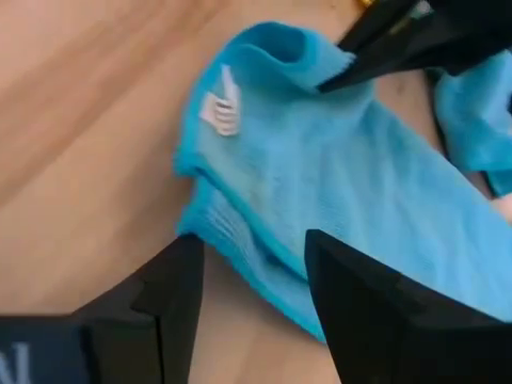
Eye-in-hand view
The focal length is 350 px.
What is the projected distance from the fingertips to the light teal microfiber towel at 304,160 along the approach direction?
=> 6.9 cm
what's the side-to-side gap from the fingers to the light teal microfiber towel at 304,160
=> Right 3.4 cm
